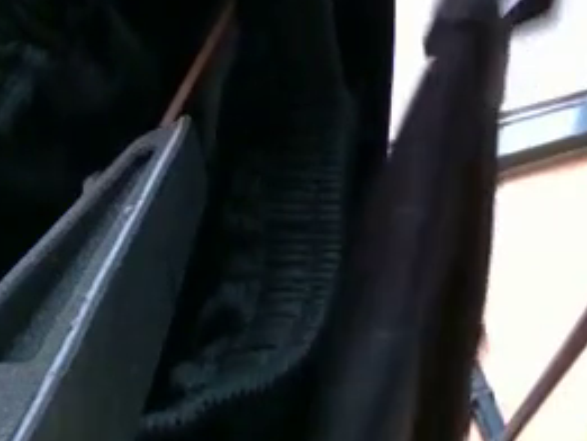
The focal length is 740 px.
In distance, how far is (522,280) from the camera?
1283 mm

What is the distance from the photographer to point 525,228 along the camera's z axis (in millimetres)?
1331

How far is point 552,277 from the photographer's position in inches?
50.44

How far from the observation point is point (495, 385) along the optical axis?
3.903ft

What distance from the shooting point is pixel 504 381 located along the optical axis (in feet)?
3.917

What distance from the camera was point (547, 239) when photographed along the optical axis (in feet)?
4.328

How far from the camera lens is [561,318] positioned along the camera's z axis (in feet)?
4.086

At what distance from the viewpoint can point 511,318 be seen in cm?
125.1
